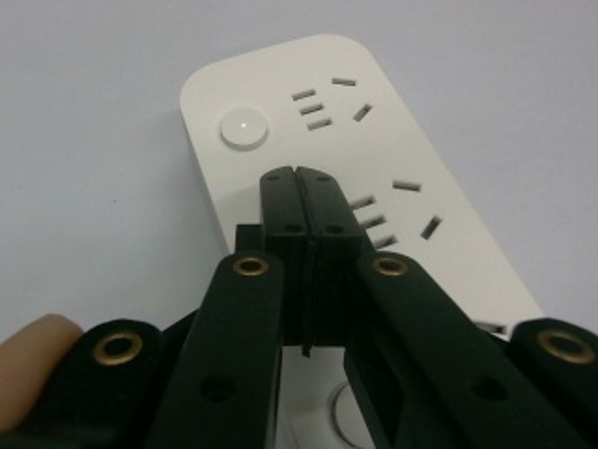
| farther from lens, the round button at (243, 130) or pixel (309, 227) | The round button at (243, 130). |
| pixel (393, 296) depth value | 70 millimeters. |
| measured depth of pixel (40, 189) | 153 millimeters. |
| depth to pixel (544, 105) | 178 millimeters. |
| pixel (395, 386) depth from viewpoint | 67 millimeters. |
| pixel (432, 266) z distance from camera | 110 millimeters. |
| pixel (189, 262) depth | 141 millimeters. |
